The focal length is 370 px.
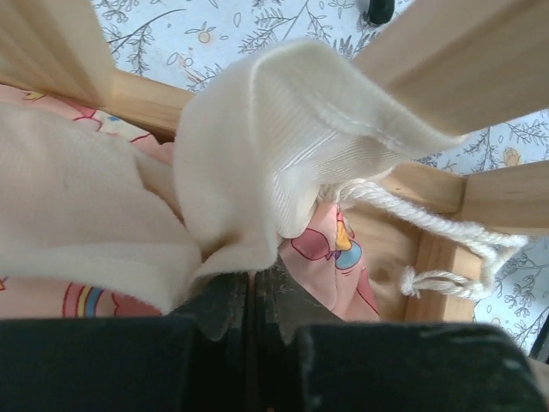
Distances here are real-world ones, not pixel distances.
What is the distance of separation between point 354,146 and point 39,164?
4.04 inches

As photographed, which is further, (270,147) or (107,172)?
(107,172)

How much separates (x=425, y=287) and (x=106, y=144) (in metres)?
0.144

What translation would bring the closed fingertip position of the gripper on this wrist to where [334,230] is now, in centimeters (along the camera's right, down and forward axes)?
(3.1, -1.0, 0.1)

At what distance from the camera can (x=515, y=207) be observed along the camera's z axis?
143 millimetres

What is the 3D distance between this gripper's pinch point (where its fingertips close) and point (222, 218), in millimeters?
44

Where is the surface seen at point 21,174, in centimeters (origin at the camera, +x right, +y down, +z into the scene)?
(-8.4, -1.0, 11.9)

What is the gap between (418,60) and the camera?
6.4 centimetres

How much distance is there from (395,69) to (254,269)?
63 mm

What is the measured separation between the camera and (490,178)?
0.515 ft

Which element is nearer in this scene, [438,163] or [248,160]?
[248,160]

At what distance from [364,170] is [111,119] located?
0.092 meters

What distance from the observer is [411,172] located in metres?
0.162

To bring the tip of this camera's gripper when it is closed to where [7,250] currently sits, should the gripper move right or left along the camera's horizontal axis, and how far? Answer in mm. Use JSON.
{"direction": "left", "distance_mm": 79}

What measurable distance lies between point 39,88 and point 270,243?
0.098 m

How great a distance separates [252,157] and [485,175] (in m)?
0.116

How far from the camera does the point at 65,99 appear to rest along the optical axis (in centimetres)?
12.8

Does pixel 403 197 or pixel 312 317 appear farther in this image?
pixel 403 197

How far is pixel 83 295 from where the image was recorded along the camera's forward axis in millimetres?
131

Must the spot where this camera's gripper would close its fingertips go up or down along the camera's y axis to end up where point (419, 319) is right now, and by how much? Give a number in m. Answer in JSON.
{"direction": "down", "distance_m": 0.032}

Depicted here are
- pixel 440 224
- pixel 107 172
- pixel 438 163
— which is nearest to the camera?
pixel 107 172

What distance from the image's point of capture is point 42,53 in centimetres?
9.1

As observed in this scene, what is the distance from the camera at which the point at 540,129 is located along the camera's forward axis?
1.124 ft

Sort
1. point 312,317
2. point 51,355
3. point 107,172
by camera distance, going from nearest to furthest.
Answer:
point 51,355 < point 312,317 < point 107,172

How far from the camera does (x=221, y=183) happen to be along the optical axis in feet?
0.336

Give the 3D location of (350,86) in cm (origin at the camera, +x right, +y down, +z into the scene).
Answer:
(1.7, -2.7, 8.3)

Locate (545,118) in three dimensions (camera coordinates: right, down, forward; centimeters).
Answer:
(25.0, -8.1, 34.5)
